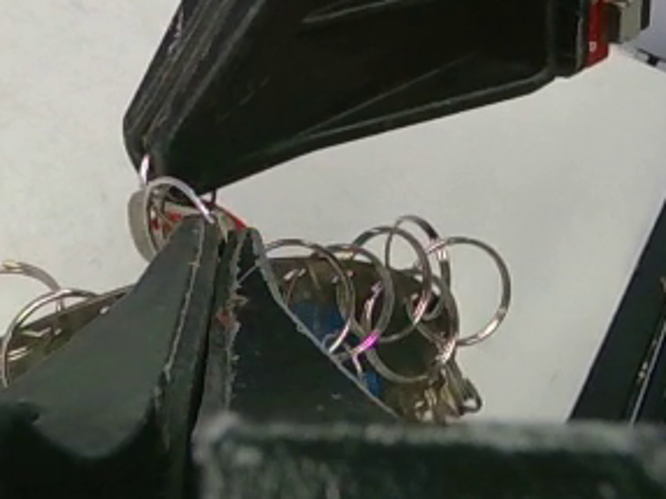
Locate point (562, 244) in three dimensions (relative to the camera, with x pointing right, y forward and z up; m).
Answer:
(0.149, 0.613, 0.004)

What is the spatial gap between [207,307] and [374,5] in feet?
0.251

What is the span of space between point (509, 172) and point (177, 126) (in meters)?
0.511

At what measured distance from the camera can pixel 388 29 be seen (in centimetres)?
16.7

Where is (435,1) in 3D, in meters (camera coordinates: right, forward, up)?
(0.019, 0.166, 0.046)

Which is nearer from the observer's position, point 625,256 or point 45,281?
point 45,281

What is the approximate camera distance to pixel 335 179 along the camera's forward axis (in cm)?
61.5

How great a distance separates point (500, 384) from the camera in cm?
53.8

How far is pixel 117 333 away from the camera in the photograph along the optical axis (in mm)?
97

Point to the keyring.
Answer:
(168, 203)

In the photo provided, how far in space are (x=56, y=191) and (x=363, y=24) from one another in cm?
44.3

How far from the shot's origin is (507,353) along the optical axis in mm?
551

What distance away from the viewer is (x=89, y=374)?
8.6cm

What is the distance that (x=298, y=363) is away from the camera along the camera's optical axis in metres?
0.091

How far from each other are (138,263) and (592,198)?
0.314 m

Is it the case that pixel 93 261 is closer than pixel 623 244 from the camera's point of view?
Yes

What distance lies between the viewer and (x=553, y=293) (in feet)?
1.924
